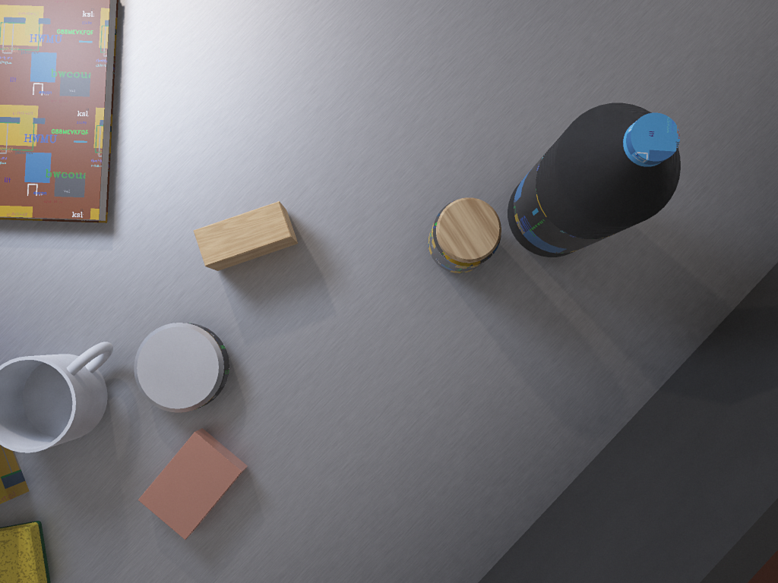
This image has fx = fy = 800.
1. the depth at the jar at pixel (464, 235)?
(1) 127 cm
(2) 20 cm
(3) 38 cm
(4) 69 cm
4
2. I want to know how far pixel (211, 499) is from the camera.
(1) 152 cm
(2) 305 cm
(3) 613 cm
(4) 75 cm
4
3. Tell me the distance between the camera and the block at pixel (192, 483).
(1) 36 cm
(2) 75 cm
2
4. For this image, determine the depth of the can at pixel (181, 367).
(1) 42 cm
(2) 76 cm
2
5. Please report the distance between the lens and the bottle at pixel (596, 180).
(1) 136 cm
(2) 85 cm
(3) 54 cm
3
